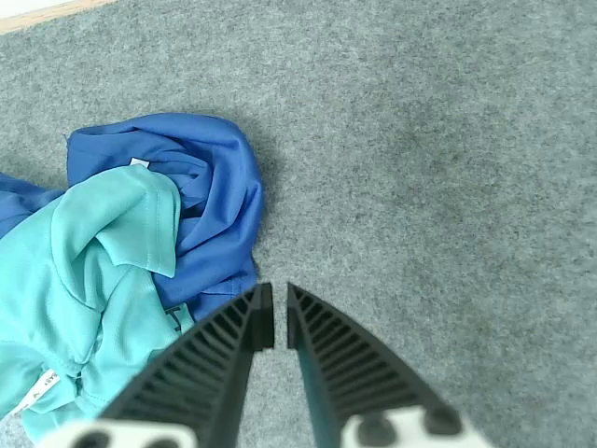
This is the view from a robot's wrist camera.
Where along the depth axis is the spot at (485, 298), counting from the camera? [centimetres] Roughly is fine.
28 cm.

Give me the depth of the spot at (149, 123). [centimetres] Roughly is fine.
30 cm.

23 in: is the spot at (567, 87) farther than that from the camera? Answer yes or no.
No.

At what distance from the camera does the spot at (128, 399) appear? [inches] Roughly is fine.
3 in.

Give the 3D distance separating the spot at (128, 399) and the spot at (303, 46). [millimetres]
292 mm.

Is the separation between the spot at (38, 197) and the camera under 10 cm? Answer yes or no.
No.

